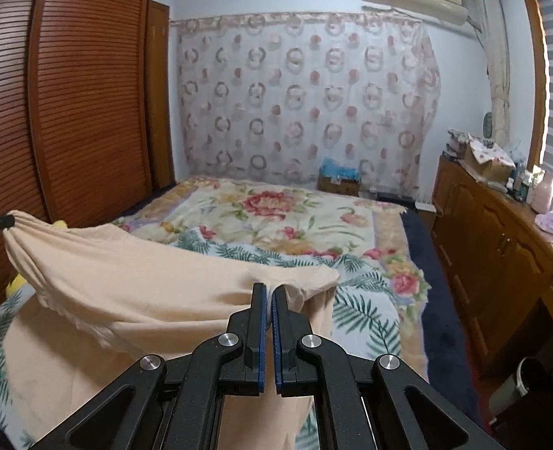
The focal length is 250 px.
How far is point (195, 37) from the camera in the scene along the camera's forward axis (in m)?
1.721

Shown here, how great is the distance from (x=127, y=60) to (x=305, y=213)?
126.3cm

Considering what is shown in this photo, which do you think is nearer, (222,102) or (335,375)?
(335,375)

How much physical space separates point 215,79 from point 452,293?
2502mm

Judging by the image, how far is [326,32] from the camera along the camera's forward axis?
153.6cm

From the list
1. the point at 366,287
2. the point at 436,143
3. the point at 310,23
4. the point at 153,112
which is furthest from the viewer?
the point at 436,143

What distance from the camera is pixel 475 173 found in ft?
4.035

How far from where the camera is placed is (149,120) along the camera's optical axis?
1236 mm

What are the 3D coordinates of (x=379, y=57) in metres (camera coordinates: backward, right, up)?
(-1.533, 0.819, 1.303)

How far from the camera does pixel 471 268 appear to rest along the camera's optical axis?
116.3cm

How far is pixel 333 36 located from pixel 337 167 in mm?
1106

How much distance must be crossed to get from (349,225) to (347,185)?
2.512 ft

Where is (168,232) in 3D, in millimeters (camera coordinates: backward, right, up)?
(-999, -459, -34)

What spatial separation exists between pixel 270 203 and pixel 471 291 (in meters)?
1.301

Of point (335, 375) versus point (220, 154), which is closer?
point (335, 375)

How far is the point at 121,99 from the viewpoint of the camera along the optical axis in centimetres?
99.9

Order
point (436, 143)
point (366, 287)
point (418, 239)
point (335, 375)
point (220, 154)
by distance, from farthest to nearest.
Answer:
1. point (220, 154)
2. point (436, 143)
3. point (418, 239)
4. point (366, 287)
5. point (335, 375)

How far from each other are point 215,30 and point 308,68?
0.904 metres

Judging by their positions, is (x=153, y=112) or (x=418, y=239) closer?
(x=418, y=239)

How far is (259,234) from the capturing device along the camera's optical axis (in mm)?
1036

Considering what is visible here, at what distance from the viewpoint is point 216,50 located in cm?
176.5

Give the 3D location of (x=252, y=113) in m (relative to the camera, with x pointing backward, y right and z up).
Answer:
(-1.988, -0.200, 0.946)

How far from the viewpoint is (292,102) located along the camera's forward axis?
1882 millimetres
